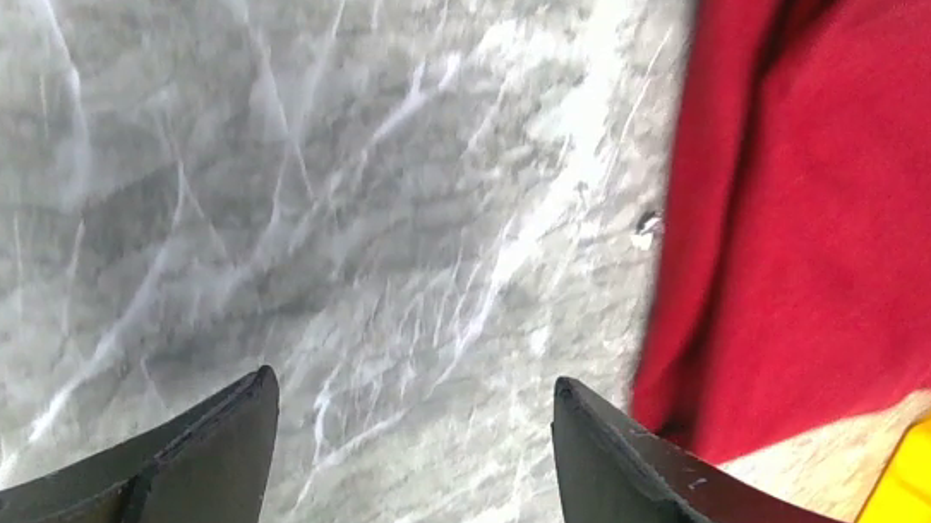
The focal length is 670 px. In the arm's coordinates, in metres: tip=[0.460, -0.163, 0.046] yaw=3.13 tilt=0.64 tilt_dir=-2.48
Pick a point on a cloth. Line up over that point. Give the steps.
Cloth: pixel (825, 292)
Going straight down, the gripper lands at: (356, 327)
Gap right in the image ≈ 0.186 m
Gap up in the image ≈ -0.028 m (measured in the arm's xy plane; from this camera angle, the point appears above the landing spot)
Image right, in the arm's axes = (cos(yaw), sin(yaw)) = (cos(3.13), sin(3.13)) = (-1.000, 0.012)
Image up, in the arm's axes = (-sin(yaw), cos(yaw)) = (-0.012, -1.000)
Move = gap right × image right + gap up × image up = 0.186 × (-1.000, 0.012) + (-0.028) × (-0.012, -1.000) = (-0.186, 0.030) m
New position = tip + move = (0.460, -0.163) + (-0.186, 0.030) = (0.274, -0.133) m
Distance to move = √((-0.186)² + 0.030²) = 0.188 m
Lined up to begin with (within 0.02 m)? 0.188 ≥ 0.02, so no
